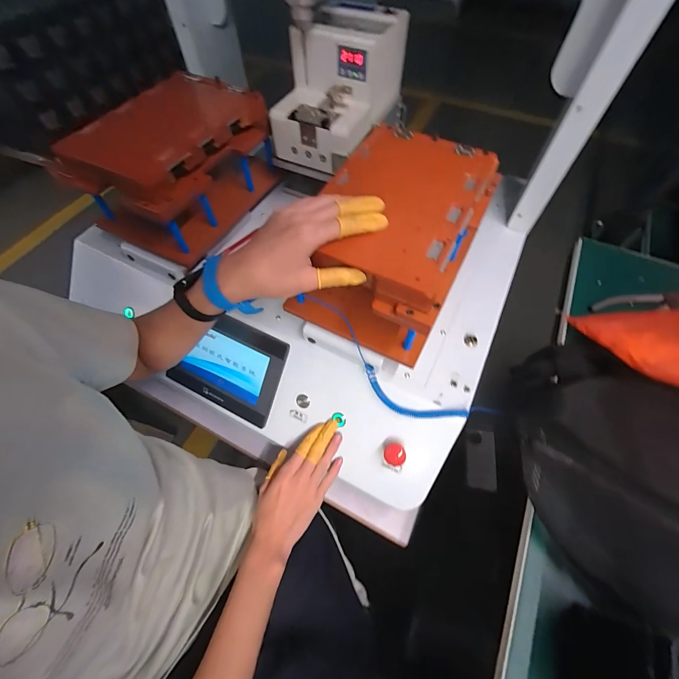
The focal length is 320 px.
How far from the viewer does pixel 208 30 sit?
0.606 meters

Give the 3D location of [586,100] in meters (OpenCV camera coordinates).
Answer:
(0.317, -0.306, 0.415)

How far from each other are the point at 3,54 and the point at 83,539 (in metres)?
2.131

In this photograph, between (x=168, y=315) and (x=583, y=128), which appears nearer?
(x=168, y=315)

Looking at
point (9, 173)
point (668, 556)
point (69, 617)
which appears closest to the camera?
point (69, 617)

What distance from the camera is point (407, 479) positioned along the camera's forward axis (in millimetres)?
447

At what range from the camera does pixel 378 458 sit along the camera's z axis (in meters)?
0.457

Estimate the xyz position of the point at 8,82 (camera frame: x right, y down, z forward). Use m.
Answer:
(-1.427, -1.107, 1.396)

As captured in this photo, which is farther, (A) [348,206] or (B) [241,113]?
(B) [241,113]

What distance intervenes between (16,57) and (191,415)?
189.3 centimetres

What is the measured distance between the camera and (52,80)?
146.6 cm

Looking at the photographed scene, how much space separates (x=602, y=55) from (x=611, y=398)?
0.400 m

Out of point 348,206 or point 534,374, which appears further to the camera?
point 534,374

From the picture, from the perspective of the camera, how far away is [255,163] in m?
0.583

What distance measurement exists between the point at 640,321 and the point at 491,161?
258mm

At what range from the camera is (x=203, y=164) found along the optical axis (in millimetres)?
447

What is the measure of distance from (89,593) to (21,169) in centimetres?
230.8

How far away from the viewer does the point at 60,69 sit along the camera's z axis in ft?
4.794

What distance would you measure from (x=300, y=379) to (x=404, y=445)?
0.174 metres

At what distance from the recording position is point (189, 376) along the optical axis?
1.769 ft

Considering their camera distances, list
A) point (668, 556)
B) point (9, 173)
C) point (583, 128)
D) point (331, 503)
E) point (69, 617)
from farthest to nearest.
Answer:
point (9, 173) → point (331, 503) → point (583, 128) → point (668, 556) → point (69, 617)

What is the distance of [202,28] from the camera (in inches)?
23.72

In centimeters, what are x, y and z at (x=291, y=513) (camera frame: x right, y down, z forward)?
(-6.3, 22.5, 42.0)
